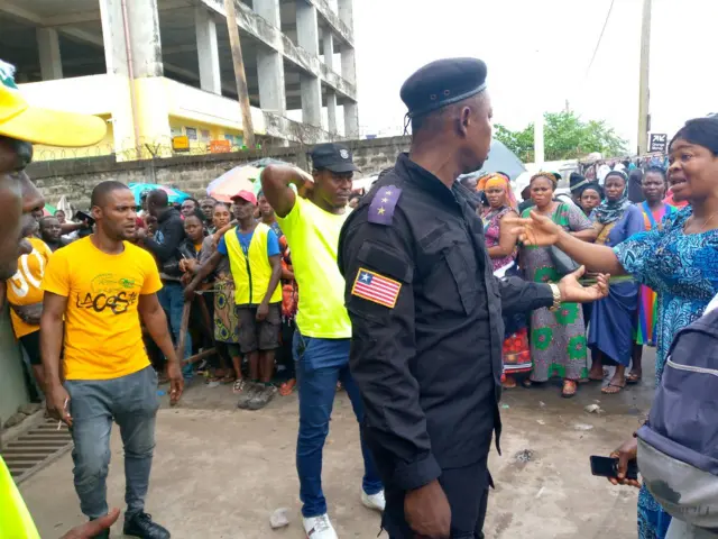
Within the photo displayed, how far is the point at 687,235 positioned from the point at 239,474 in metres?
3.06

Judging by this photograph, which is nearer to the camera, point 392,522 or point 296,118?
point 392,522

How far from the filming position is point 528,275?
16.2ft

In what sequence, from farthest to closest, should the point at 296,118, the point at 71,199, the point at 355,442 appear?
the point at 296,118
the point at 71,199
the point at 355,442

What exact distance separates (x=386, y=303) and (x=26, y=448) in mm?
4092

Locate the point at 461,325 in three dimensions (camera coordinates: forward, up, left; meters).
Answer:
(1.71, -0.17, -0.32)

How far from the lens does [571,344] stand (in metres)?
4.95

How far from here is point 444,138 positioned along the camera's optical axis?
177 cm

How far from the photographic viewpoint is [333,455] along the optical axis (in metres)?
3.90

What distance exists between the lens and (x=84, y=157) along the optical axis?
11625 millimetres

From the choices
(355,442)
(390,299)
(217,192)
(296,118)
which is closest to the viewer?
(390,299)

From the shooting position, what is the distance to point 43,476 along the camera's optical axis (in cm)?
385

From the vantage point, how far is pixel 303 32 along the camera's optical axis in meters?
23.7

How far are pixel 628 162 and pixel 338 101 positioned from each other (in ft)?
71.0

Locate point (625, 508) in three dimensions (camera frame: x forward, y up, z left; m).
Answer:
(3.10, -1.35, -1.51)

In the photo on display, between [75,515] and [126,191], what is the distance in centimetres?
205

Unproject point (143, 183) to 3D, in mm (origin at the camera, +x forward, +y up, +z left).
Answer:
(10477, 1647, 4144)

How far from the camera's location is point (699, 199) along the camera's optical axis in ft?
6.98

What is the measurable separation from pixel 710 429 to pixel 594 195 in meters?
5.38

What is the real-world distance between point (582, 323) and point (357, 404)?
291cm

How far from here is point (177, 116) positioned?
1463 cm

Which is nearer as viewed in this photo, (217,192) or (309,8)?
(217,192)

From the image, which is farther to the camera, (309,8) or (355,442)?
(309,8)
